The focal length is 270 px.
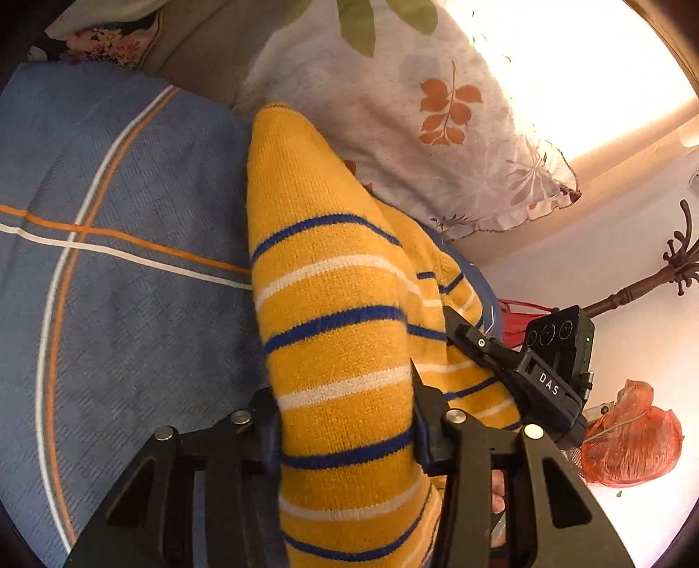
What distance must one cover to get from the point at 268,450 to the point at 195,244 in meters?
0.112

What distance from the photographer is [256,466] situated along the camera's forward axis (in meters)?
0.066

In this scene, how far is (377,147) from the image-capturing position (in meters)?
0.244

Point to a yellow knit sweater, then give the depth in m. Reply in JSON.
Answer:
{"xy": [328, 262], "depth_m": 0.096}

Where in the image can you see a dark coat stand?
(647,289)

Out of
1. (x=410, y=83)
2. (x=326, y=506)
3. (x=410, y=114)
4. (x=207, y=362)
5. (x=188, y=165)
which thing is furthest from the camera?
(x=410, y=114)

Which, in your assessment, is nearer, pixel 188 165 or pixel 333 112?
pixel 188 165

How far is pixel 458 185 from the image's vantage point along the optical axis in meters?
0.292

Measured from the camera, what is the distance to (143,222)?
0.350ft

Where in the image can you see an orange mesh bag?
(634, 441)

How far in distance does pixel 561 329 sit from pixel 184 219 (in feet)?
0.976

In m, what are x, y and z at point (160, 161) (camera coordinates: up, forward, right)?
(0.081, 0.119, -0.114)

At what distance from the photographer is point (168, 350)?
10.2cm

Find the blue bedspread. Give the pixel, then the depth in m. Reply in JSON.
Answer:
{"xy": [131, 284], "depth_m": 0.096}

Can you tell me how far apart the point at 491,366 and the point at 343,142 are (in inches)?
9.59

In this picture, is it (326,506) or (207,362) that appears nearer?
(326,506)

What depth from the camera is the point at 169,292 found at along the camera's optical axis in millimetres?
110

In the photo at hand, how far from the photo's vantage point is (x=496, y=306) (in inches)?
21.15

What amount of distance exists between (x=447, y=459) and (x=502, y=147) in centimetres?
30.3

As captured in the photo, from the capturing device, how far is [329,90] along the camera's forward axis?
0.597 ft

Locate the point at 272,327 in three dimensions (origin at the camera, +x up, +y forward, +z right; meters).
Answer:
(-0.012, 0.096, -0.028)
